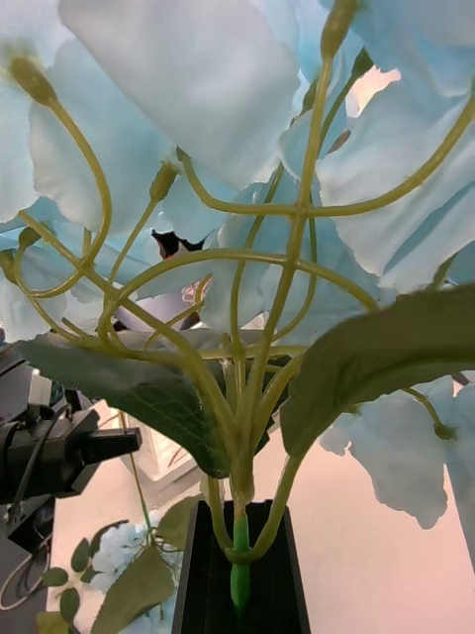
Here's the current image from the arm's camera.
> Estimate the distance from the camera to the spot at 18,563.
176.3 cm or so.
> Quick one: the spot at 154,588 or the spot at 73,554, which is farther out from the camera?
The spot at 73,554 is the more distant one.
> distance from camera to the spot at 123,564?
60.2 cm.
